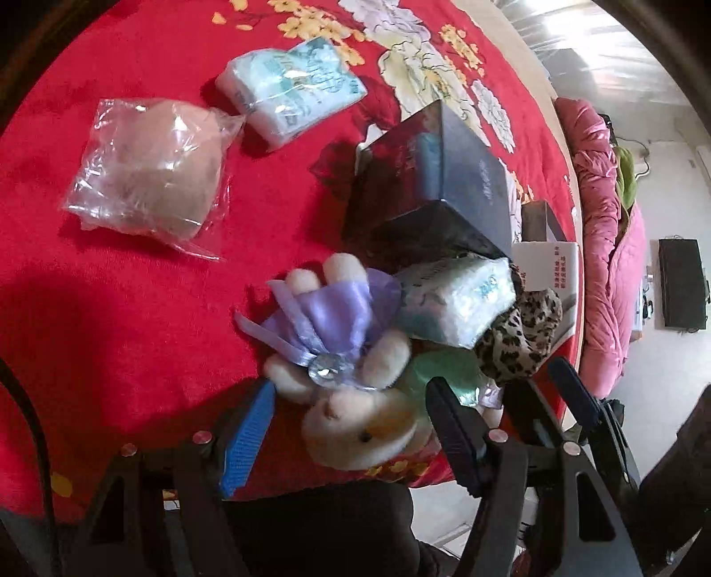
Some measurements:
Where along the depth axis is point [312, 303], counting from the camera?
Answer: roughly 10.7 centimeters
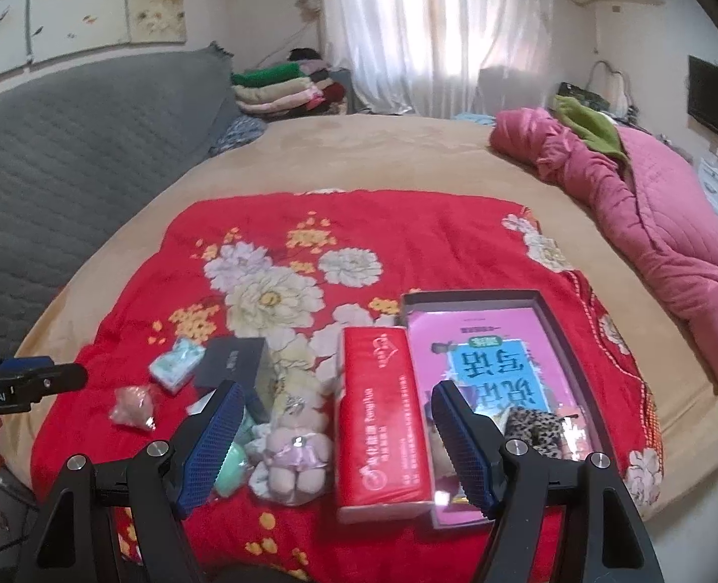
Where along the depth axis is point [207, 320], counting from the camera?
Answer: roughly 43.5 centimeters
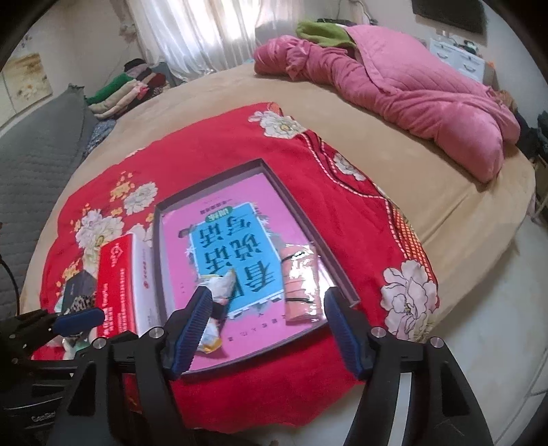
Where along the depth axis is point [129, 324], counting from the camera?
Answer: roughly 17.5 centimeters
